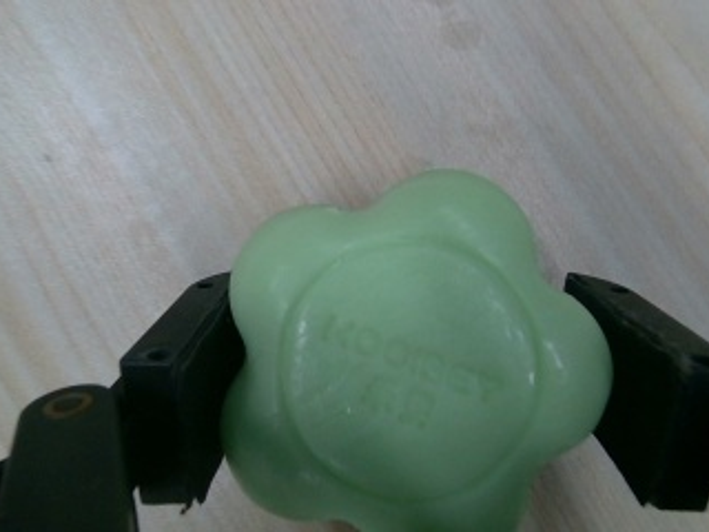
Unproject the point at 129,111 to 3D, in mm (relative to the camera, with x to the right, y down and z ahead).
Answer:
(-48, -33, 103)

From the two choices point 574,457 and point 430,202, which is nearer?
point 430,202

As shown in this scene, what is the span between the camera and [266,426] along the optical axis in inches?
2.76

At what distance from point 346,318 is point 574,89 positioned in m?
0.078

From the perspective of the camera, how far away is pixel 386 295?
65mm

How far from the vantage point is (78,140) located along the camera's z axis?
0.103 m

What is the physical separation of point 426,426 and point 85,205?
0.086 meters

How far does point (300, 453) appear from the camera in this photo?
0.226ft

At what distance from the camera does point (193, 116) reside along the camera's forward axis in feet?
0.340

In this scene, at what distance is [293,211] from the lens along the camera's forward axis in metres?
0.074

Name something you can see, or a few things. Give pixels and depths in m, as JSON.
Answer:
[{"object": "green flower-shaped soap", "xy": [408, 366], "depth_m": 0.065}]

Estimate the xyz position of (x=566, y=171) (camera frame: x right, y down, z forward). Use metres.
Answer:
(0.047, -0.021, 0.106)

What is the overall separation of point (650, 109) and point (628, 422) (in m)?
0.070

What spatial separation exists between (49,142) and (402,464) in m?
0.098

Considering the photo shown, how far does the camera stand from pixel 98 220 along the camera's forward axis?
0.104 metres

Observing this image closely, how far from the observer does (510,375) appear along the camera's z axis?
0.065 metres

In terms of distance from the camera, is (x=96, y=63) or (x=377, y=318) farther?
(x=96, y=63)

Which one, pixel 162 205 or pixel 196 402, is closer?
pixel 196 402
